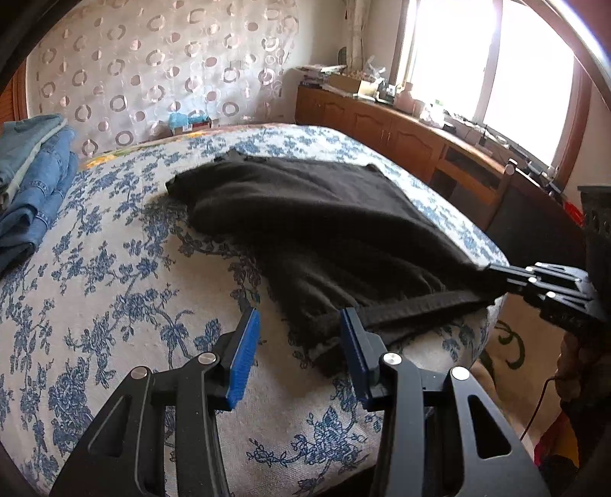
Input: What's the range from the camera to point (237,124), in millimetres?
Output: 1665mm
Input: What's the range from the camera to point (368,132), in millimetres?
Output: 1321mm
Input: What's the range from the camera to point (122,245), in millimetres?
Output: 161mm
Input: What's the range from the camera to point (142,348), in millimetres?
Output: 109mm
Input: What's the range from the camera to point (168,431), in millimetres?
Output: 81mm
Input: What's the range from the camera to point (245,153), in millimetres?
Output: 307mm
